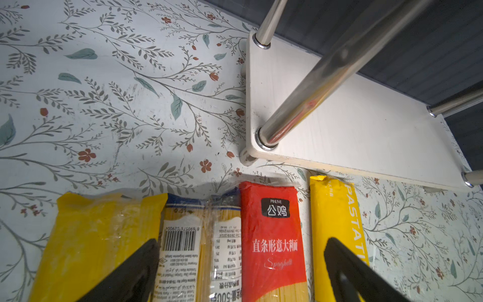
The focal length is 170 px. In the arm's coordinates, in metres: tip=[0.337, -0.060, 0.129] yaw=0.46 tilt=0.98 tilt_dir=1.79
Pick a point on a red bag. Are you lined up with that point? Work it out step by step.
Red bag: pixel (274, 277)
Going straight down, the gripper lands at: (209, 246)
Error right in the image ≈ 0.069 m
Error up in the image ≈ -0.027 m
Image right, in the arm's axes = (cos(yaw), sin(yaw)) = (cos(0.46), sin(0.46)) = (0.896, 0.444)
Image up, in the arm's axes = (-sin(yaw), cos(yaw)) = (-0.444, 0.896)
Move = error right * image right + error up * image up = 0.069 * (0.896, 0.444) + (-0.027) * (-0.444, 0.896) = (0.074, 0.006) m
Target = tip + move = (0.337, -0.060) + (0.074, 0.006) = (0.411, -0.054) m
Length of the move = sqrt(0.074^2 + 0.006^2) = 0.074 m
Lined up (within 0.02 m)? 0.074 >= 0.02, so no
